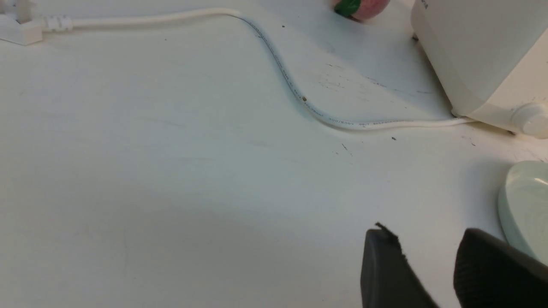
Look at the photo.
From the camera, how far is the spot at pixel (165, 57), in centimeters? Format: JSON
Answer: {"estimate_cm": 30.4}
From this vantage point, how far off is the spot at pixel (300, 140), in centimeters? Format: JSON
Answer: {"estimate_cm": 29.6}
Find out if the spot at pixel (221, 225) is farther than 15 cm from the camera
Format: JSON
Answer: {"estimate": true}
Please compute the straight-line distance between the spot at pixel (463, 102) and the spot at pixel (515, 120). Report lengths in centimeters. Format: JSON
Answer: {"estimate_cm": 5.1}
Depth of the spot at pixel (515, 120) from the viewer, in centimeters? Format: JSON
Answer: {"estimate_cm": 37.8}
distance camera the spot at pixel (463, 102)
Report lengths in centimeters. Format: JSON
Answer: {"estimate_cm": 38.9}
